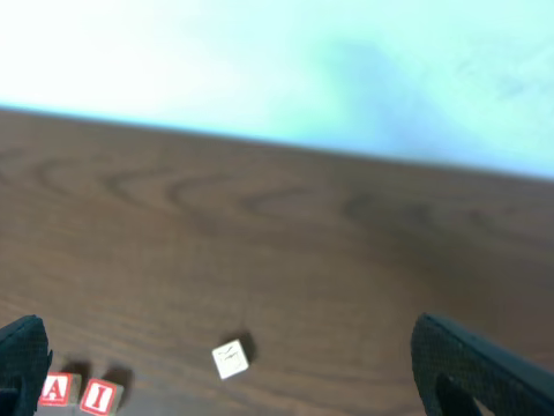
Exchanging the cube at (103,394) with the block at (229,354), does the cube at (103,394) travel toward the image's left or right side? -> Right
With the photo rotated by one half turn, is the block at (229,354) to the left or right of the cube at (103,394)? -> Left
